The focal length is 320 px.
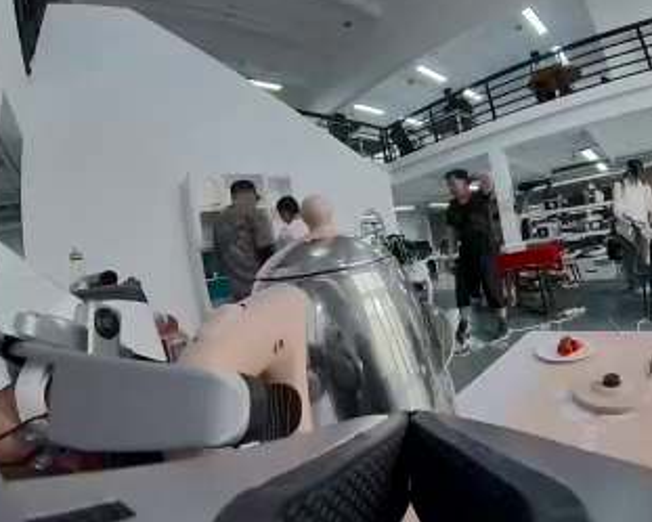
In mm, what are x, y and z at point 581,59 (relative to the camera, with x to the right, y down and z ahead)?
(3496, -2991, 3111)

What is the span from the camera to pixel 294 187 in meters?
3.220

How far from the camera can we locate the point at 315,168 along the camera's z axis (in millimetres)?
3444

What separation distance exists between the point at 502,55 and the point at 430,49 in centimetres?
124.5

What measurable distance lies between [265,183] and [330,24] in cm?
410.0

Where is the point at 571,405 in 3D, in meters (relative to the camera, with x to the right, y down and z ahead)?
(0.433, 0.276, 0.438)

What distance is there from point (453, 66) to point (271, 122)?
12.722ft

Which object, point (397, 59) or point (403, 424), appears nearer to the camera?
point (403, 424)

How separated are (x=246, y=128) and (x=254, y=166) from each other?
0.408m

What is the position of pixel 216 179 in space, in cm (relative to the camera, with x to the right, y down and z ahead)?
(-95.8, -69.5, 275.3)

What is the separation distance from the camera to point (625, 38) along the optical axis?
2482mm

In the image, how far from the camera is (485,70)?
178.07 inches

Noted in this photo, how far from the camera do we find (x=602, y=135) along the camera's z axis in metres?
3.376

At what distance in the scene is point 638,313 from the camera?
1.966 metres

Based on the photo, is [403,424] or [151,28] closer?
[403,424]

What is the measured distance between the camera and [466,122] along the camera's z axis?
473.5cm

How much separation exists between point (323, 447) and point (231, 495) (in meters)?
0.029

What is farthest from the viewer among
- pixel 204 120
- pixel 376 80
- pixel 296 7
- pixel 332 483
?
pixel 376 80

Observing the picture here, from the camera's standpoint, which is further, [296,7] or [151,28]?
[296,7]

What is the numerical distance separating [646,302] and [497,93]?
400.7 cm

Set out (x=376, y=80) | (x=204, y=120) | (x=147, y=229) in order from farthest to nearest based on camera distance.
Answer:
(x=376, y=80)
(x=204, y=120)
(x=147, y=229)

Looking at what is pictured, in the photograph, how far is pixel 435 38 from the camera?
4.530 m

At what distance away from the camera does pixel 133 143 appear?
7.699ft
